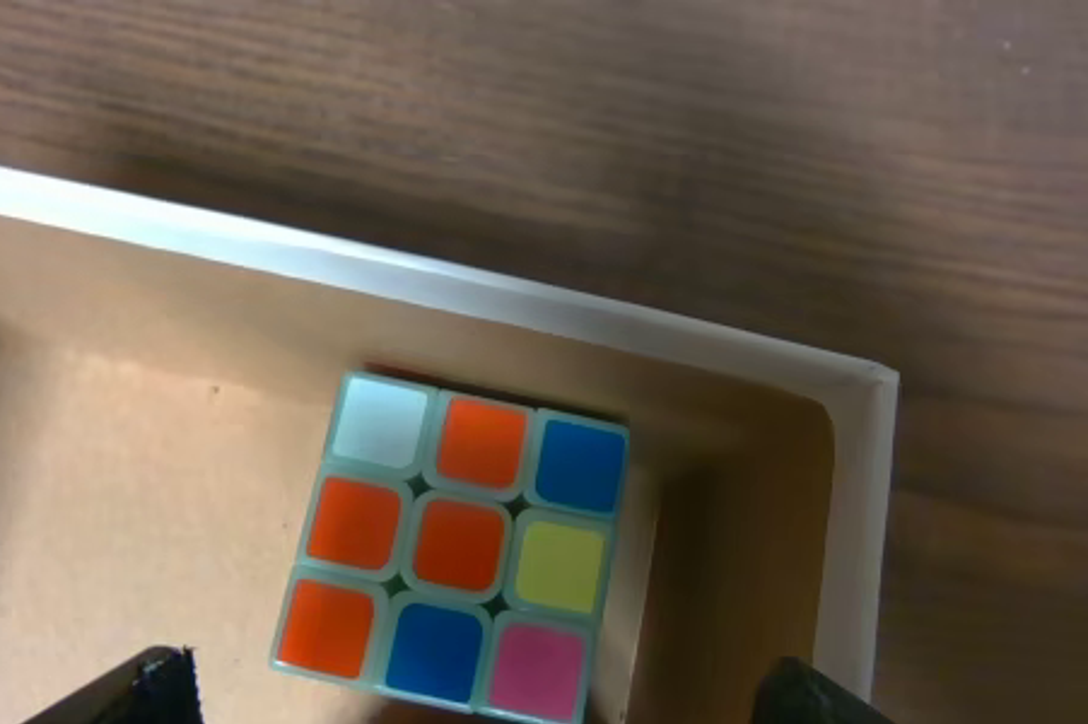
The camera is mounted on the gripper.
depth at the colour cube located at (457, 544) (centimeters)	14
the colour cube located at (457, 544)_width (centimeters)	5
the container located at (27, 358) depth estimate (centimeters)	20
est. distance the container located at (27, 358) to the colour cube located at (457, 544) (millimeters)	132
